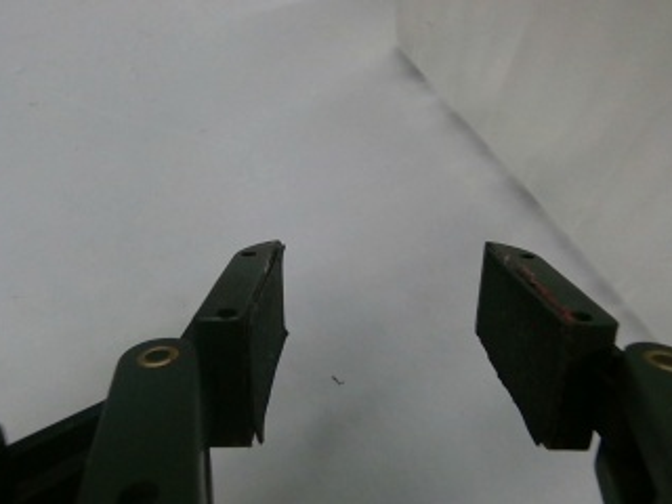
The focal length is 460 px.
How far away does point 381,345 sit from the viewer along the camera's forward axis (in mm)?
146

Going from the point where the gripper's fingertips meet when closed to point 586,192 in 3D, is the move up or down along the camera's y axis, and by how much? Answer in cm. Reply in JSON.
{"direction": "up", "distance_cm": 2.6}

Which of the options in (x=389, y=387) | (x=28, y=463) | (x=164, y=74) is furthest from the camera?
(x=164, y=74)

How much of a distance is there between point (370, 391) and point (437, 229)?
65 mm

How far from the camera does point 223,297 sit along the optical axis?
0.252 feet

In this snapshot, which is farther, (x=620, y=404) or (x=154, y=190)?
(x=154, y=190)

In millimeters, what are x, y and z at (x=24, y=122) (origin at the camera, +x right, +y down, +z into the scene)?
(-136, -56, 198)

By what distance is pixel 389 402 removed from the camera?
0.450 ft

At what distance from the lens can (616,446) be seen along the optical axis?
0.220ft

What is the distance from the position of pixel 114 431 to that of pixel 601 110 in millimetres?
135

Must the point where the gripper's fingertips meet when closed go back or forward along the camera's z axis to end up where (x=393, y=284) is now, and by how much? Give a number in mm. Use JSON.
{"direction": "forward", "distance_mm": 43}

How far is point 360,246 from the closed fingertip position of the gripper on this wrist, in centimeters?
5.2

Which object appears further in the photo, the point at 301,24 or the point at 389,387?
the point at 301,24

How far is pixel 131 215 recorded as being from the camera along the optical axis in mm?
172

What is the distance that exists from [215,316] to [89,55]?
0.21m

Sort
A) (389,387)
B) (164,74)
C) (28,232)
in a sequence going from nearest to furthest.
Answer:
(389,387)
(28,232)
(164,74)

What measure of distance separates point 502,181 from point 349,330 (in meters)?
0.09

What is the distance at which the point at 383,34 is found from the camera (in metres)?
0.23

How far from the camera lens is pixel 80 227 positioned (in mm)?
169

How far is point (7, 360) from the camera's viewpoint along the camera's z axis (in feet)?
0.47

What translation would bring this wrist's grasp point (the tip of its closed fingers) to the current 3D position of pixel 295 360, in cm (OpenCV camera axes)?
(-2.3, 2.6, 3.0)

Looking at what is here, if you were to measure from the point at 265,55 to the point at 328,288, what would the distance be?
128 mm

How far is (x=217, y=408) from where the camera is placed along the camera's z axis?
0.236 ft

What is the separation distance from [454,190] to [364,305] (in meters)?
0.06

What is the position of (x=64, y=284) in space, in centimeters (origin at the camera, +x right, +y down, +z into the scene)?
(-9.4, 1.1, 15.7)

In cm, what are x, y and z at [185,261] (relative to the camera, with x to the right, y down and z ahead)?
(-5.3, 0.3, 16.2)

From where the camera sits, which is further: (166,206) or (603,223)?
(166,206)
